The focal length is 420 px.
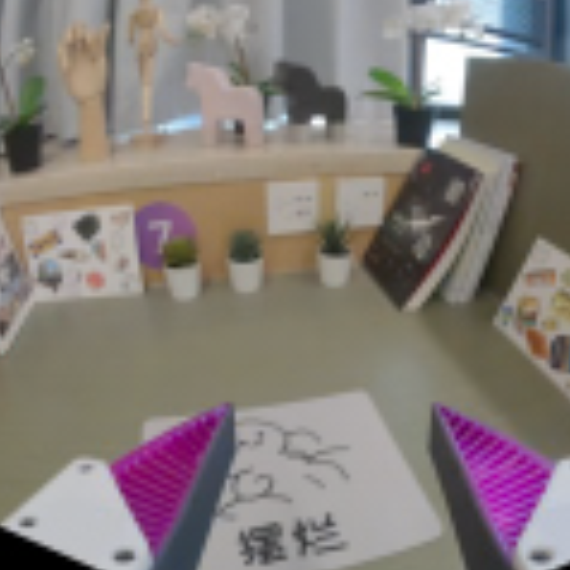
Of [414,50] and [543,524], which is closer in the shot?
[543,524]

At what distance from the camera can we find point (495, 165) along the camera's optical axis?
0.531m

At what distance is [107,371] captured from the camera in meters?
0.511

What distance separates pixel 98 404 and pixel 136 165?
36.6 cm

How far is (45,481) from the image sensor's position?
348mm

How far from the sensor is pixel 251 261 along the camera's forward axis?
0.680 m

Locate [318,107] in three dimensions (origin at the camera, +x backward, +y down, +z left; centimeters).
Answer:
(-70.5, -31.7, -5.6)

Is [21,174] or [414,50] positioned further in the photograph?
[414,50]

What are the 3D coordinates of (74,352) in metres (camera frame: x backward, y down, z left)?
(-0.540, 0.100, 0.302)

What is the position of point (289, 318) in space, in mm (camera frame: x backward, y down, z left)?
(-619, 50, -6)

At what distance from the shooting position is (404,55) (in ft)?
3.047

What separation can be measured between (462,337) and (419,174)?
28.7cm

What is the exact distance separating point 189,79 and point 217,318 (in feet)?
1.363

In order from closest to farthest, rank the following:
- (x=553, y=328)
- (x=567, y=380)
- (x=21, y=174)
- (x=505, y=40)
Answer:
(x=567, y=380)
(x=553, y=328)
(x=21, y=174)
(x=505, y=40)

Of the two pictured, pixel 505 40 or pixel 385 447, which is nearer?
pixel 385 447

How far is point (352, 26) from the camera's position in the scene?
34.60 inches

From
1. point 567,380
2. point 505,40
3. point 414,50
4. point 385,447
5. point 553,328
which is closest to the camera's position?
point 385,447

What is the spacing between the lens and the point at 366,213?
72.0 centimetres

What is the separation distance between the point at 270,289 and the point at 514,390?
41.1 cm

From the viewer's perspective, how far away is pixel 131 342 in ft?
1.862

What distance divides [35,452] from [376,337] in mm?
468

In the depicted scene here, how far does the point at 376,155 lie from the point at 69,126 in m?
0.676

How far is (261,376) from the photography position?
20.15 inches
